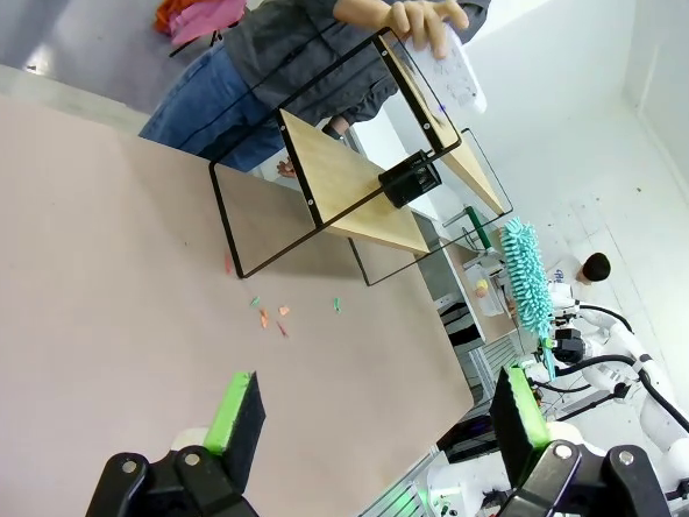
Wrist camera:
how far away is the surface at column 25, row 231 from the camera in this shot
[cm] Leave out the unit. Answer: 36.3
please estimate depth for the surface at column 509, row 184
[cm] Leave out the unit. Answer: 286.0
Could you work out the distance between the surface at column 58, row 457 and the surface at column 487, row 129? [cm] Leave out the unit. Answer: 263.0
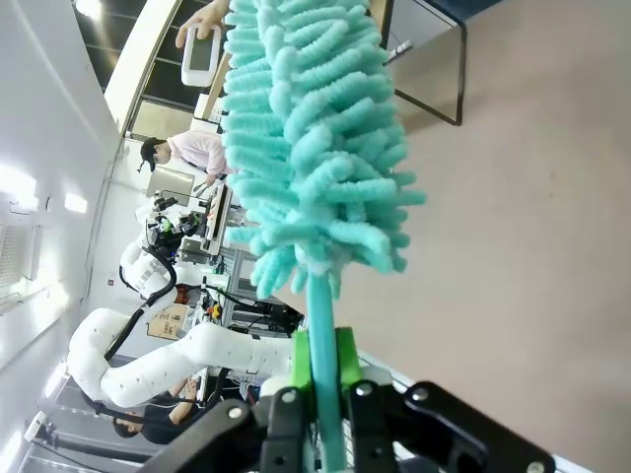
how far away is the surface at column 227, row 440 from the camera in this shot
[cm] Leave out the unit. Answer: 9.1
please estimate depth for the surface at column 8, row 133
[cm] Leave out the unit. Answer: 175.3
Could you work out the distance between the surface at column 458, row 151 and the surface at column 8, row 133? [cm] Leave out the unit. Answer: 270.1
